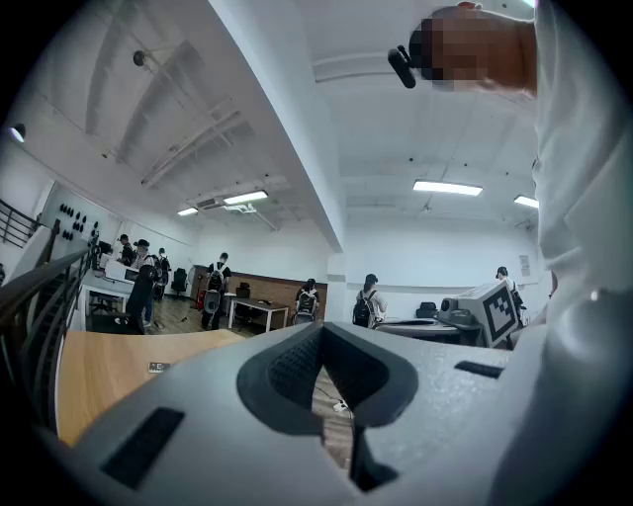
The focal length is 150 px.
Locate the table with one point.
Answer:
(100, 372)

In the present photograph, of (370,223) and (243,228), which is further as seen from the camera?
(243,228)

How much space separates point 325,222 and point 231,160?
7.989ft

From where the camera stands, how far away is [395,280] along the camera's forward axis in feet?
10.16

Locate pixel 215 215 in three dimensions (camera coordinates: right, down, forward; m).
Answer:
(-3.585, -1.161, 4.501)

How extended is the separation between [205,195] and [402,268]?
568.9cm

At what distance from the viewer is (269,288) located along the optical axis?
152.84 inches

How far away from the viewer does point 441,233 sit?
302.2 centimetres

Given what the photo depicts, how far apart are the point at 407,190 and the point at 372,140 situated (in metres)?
1.34

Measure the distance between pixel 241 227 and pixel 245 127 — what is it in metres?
3.33

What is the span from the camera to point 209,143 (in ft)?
6.94

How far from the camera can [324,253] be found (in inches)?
146.90

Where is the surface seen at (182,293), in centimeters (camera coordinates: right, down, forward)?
(-511.1, 163.6, 433.7)

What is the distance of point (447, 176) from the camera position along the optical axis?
2140mm

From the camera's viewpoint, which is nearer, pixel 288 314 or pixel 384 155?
pixel 384 155

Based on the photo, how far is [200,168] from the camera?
2709mm

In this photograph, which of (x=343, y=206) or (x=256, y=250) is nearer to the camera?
(x=343, y=206)

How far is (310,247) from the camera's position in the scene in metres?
3.87
